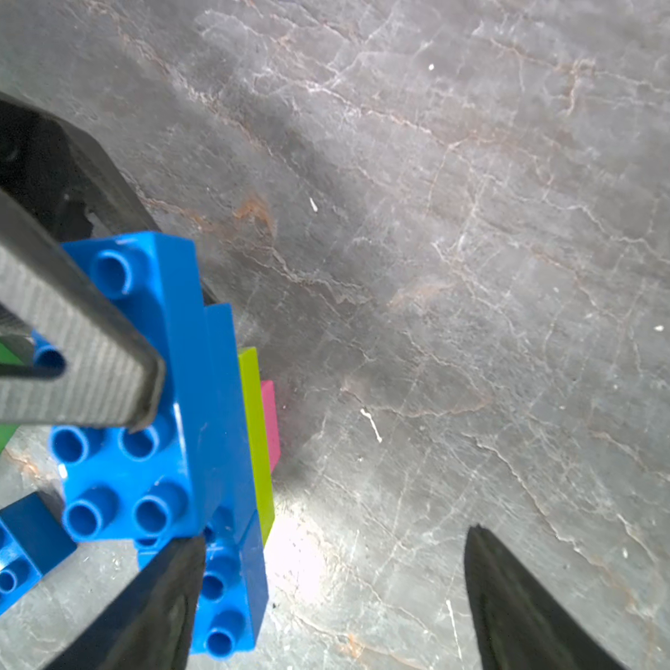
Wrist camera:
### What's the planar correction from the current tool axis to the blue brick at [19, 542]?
5.1 inches to the left; 2.1 inches down

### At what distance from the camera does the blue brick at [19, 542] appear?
roughly 6.1 inches

